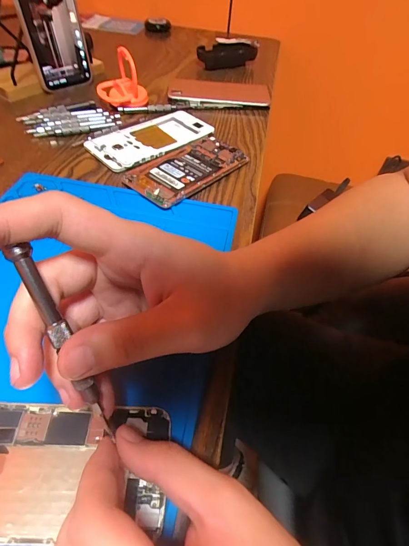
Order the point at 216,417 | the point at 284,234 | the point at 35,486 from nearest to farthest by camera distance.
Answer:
the point at 35,486, the point at 216,417, the point at 284,234

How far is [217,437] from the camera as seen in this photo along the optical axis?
20.1cm

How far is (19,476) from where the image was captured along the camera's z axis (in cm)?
17.9

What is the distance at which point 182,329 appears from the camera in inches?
6.42

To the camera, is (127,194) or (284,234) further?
(127,194)

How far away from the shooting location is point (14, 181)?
354mm

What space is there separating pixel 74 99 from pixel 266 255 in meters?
0.468

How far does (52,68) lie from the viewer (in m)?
0.479

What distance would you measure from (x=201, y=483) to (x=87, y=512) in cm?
5.0

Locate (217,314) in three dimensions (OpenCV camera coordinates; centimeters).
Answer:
(0.7, 2.2, 17.5)

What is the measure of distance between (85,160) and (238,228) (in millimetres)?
201

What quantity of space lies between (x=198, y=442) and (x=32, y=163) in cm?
34.2

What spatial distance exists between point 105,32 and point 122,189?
61.0cm

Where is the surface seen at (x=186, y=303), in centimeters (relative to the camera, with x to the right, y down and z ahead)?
(-0.9, 1.5, 16.7)

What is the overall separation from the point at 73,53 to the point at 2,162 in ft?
0.769

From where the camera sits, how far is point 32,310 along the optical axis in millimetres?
152

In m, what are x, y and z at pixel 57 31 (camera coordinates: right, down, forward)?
(-0.205, -0.335, 0.465)

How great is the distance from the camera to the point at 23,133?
0.413m

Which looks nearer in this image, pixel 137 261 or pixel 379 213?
pixel 137 261

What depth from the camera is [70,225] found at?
14.7cm

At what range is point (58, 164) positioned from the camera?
1.256 feet

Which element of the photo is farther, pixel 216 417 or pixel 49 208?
pixel 216 417

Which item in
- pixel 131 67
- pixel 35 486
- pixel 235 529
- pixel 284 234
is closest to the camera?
pixel 235 529
